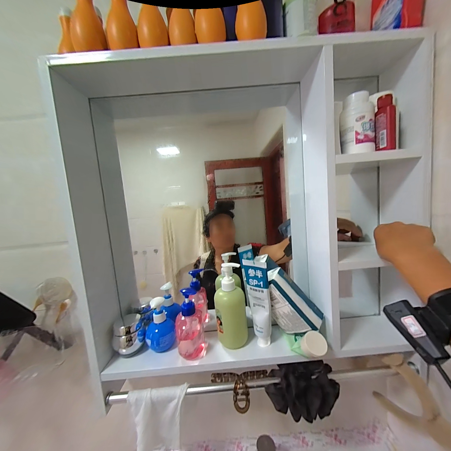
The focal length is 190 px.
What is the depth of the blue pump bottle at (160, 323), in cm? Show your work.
Opposite edges: (159, 296), (159, 353)
Real size ≈ 13.2 cm
Size in pixels = 353 − 296 = 57 px
Distance from the camera = focal length × real size ÷ size in pixels = 190 × 13.2 ÷ 57 = 44.0 cm
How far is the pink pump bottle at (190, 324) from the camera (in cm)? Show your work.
Opposite edges: (184, 288), (193, 360)
Real size ≈ 15.9 cm
Size in pixels = √((193 − 184)² + (360 − 288)²) = 73 px
Distance from the camera = focal length × real size ÷ size in pixels = 190 × 15.9 ÷ 73 = 41.4 cm
